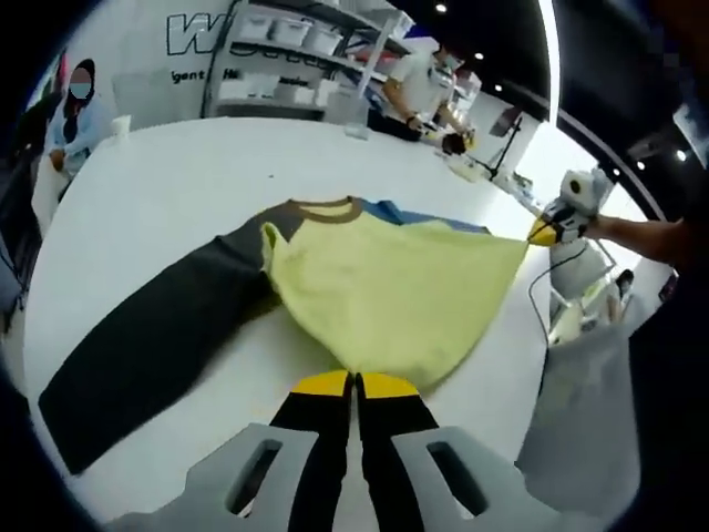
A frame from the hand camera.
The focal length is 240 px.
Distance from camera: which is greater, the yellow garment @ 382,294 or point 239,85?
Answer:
point 239,85
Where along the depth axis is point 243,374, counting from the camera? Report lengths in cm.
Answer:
roughly 15.8 centimeters
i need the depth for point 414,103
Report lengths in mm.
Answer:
roughly 1294 millimeters
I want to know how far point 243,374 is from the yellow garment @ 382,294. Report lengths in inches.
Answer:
roughly 6.5 inches
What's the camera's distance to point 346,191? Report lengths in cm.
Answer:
roughly 45.9 centimeters
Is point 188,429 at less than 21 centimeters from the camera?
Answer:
yes
